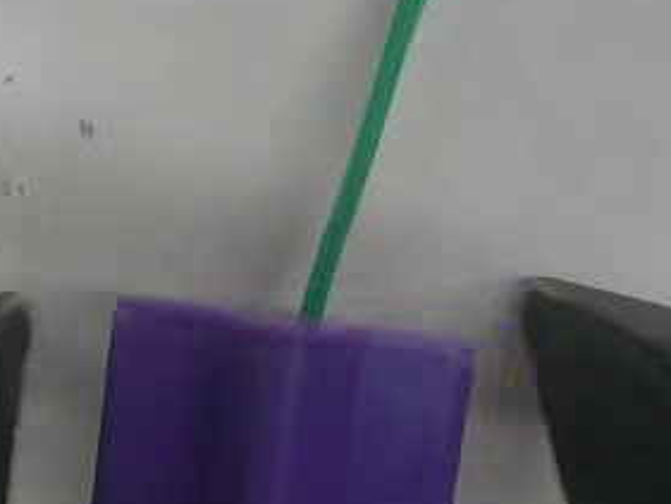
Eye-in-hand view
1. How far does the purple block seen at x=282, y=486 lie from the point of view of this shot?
The purple block seen at x=282, y=486 sits about 7.5 centimeters away.
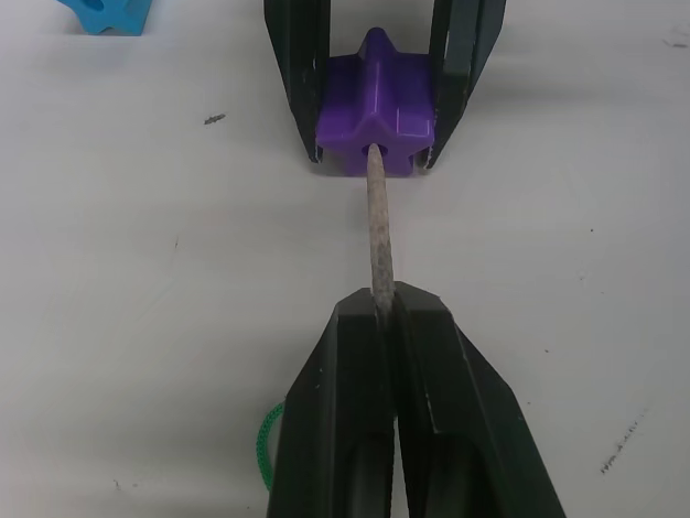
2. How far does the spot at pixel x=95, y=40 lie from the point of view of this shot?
The spot at pixel x=95, y=40 sits about 16.9 centimeters away.
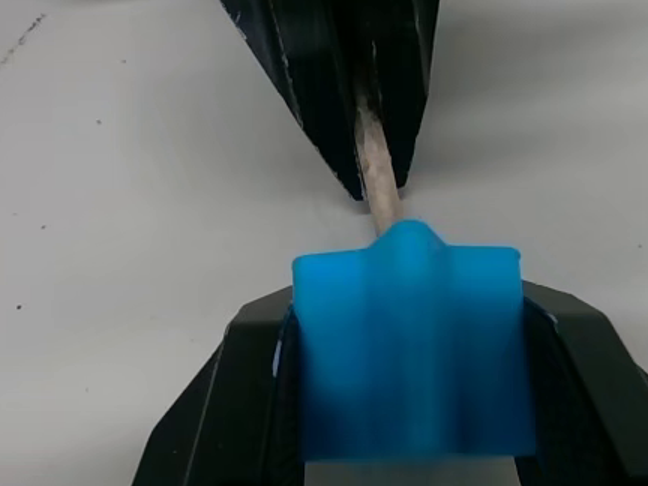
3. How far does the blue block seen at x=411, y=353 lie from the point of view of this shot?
The blue block seen at x=411, y=353 sits about 7.3 centimeters away.
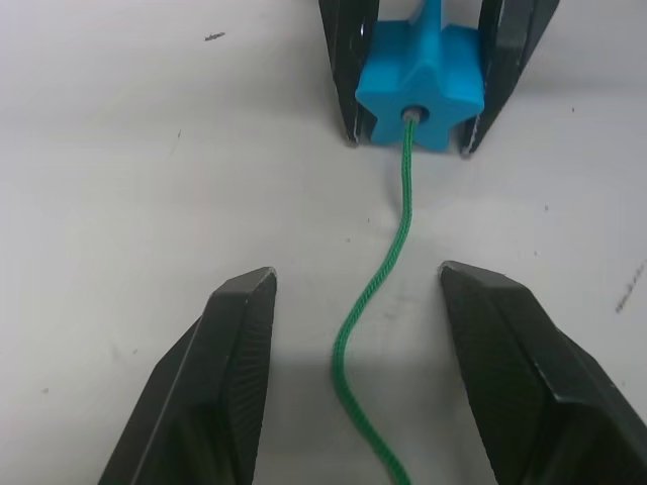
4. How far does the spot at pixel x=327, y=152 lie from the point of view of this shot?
The spot at pixel x=327, y=152 sits about 11.8 centimeters away.
